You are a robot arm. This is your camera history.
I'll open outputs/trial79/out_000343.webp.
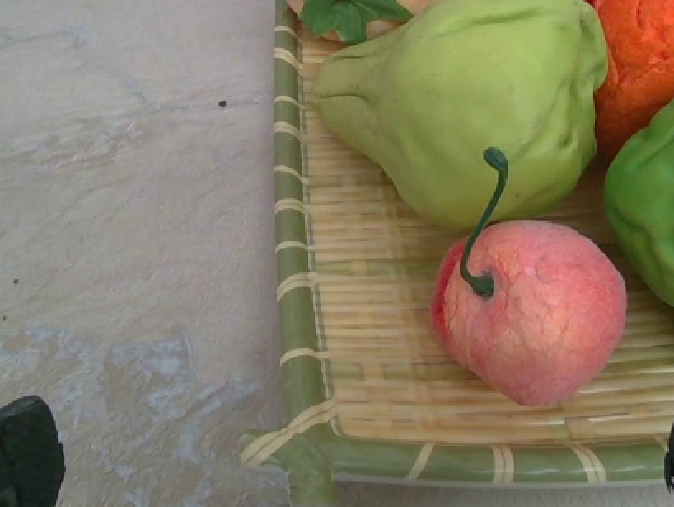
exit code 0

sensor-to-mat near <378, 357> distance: 16 cm
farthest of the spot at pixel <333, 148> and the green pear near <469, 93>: the spot at pixel <333, 148>
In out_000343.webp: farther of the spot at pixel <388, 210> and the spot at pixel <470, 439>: the spot at pixel <388, 210>
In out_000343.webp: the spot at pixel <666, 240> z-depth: 13 cm
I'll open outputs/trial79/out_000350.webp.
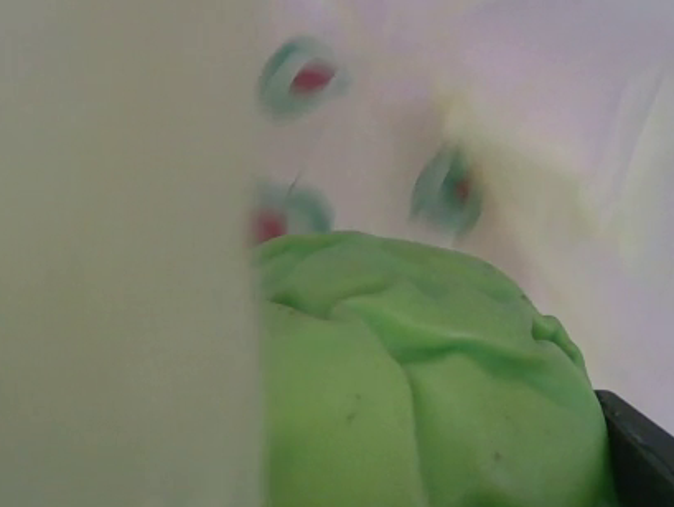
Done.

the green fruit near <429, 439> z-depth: 8 cm
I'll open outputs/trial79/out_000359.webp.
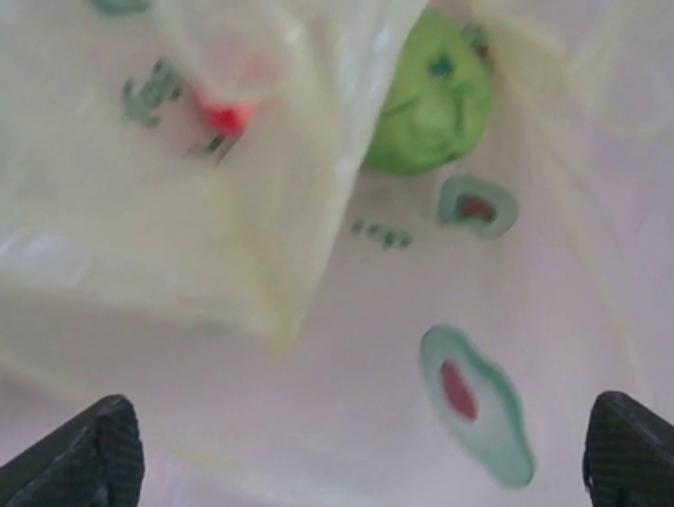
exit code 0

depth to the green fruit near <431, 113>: 26 cm
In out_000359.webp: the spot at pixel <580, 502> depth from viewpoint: 29 cm
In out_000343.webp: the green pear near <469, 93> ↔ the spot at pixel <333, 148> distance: 8 cm
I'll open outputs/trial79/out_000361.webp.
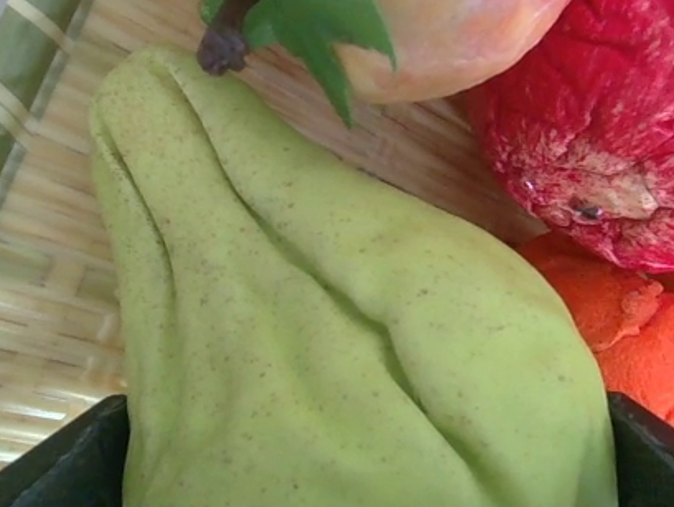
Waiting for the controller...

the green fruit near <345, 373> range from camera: 7 cm
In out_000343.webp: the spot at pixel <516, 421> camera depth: 15 cm
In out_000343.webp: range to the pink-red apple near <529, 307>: 13 cm
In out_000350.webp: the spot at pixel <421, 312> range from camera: 9 cm
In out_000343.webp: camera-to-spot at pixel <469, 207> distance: 15 cm
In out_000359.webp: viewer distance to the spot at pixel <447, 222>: 31 cm
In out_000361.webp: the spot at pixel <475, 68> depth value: 8 cm
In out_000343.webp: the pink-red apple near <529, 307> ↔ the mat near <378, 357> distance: 4 cm
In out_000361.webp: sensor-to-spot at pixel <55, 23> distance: 9 cm
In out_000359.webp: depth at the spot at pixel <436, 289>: 29 cm
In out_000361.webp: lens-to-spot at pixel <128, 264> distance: 9 cm
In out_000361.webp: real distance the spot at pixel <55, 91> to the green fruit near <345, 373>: 6 cm
